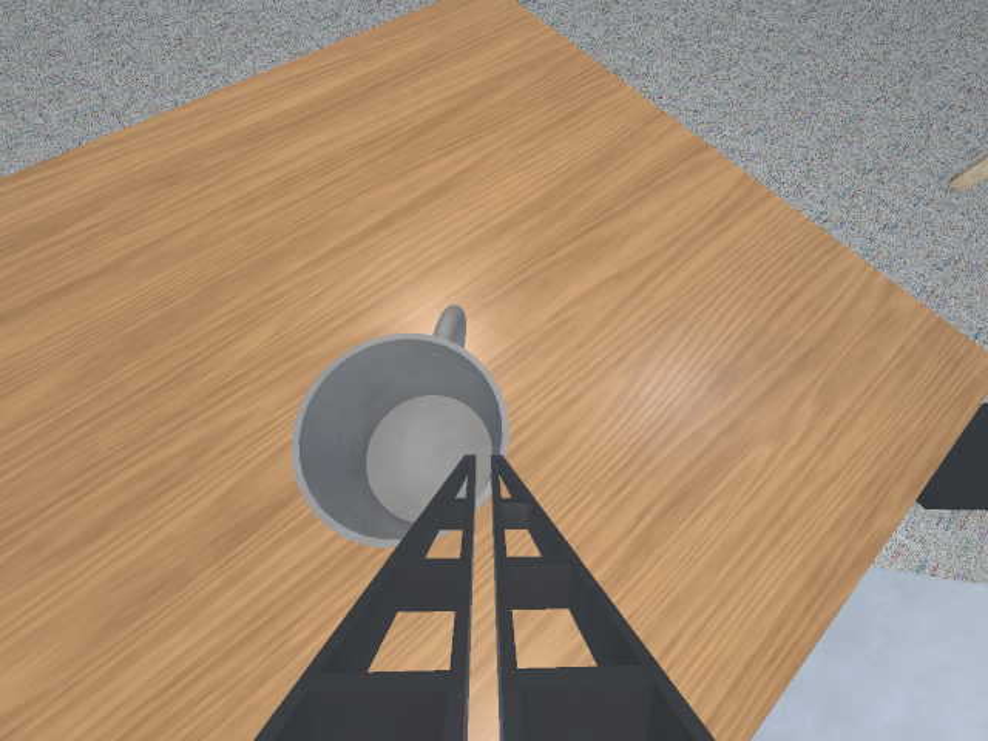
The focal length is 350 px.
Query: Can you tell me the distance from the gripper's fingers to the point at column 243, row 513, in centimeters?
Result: About 19.5 cm straight-line.
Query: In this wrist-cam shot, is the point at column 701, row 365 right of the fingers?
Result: Yes
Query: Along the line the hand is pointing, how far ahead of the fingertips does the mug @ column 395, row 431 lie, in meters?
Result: 0.116 m more.
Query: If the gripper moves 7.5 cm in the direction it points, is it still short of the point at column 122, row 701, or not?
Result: No
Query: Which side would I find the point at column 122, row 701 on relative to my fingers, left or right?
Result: The point at column 122, row 701? left.
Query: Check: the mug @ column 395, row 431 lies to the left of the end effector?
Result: Yes
